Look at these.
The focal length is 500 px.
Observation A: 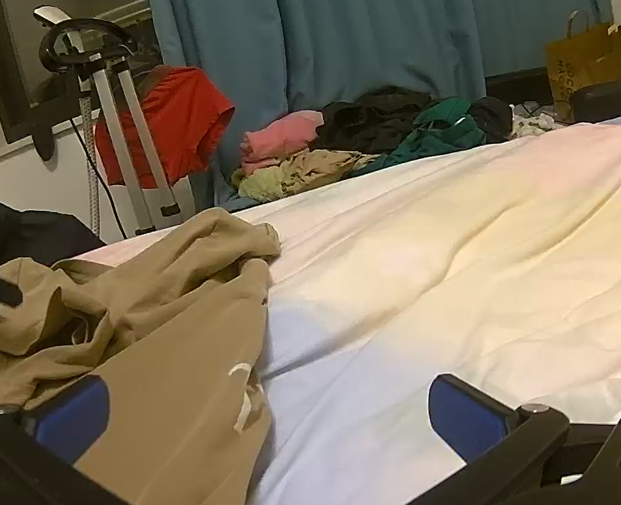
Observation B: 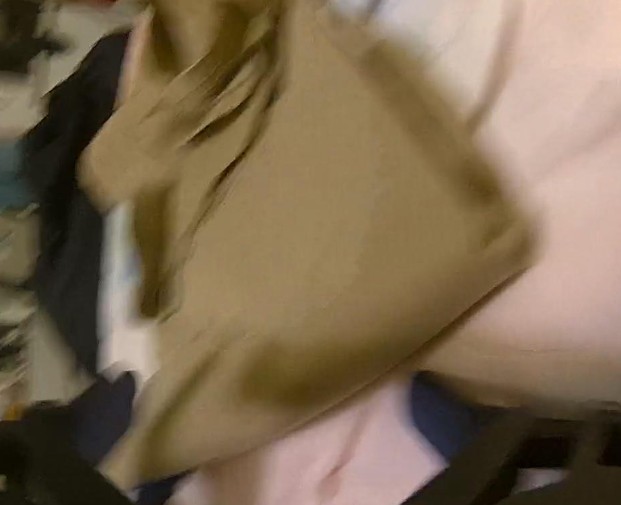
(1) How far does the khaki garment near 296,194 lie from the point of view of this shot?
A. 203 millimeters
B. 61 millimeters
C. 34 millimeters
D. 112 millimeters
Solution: A
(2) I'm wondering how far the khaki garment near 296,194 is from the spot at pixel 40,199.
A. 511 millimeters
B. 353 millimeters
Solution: A
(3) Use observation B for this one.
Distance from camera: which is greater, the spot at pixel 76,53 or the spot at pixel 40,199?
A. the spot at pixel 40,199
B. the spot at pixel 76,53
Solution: B
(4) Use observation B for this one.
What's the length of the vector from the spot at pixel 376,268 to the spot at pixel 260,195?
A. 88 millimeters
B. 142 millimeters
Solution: A
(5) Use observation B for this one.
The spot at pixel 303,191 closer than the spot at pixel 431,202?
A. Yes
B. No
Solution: B
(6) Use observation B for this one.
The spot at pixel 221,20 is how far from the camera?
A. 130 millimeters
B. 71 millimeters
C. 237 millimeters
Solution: C
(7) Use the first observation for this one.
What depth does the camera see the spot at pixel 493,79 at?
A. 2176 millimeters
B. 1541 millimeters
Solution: B
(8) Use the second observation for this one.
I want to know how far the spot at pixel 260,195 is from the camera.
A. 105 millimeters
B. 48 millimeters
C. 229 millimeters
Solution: C
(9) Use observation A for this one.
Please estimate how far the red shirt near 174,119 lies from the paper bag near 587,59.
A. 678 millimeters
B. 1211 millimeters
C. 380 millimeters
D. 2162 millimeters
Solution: B
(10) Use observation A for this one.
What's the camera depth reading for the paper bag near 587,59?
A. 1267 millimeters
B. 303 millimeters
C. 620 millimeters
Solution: A
